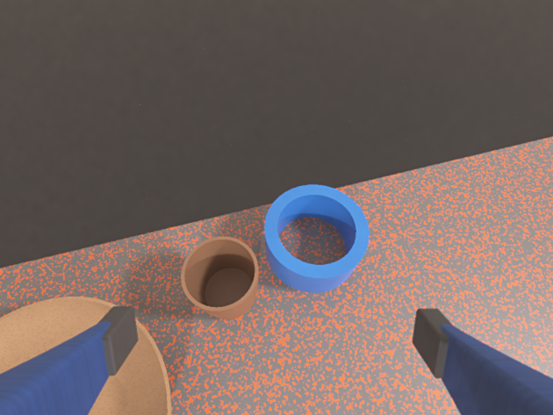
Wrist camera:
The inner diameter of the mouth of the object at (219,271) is 2.3 inches.
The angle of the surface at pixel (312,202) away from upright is 0 degrees.
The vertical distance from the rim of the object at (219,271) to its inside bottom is 2.4 inches.
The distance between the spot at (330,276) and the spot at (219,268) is 4.6 inches.
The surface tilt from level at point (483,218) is 0 degrees.
